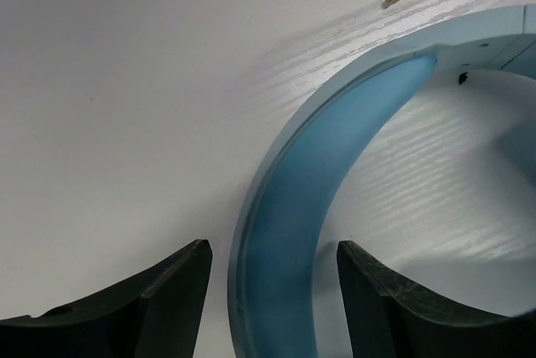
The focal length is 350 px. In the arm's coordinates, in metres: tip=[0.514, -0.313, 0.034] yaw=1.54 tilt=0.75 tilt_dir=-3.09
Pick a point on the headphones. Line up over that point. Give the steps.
Headphones: at (519, 40)
Spot straight below the gripper: (271, 246)
Gap right in the picture ≈ 0.076 m
Gap up in the picture ≈ 0.070 m
Picture right, in the arm's axes = (cos(yaw), sin(yaw)) = (cos(1.54), sin(1.54)) = (0.031, 1.000)
Picture up, in the arm's axes = (-sin(yaw), cos(yaw)) = (-1.000, 0.031)
Move = gap right × picture right + gap up × picture up = 0.076 × (0.031, 1.000) + 0.070 × (-1.000, 0.031) = (-0.068, 0.078) m
New position = tip + move = (0.514, -0.313) + (-0.068, 0.078) = (0.446, -0.235) m
Length of the move = √((-0.068)² + 0.078²) = 0.103 m
Lined up to begin with (within 0.02 m)? 0.103 ≥ 0.02, so no
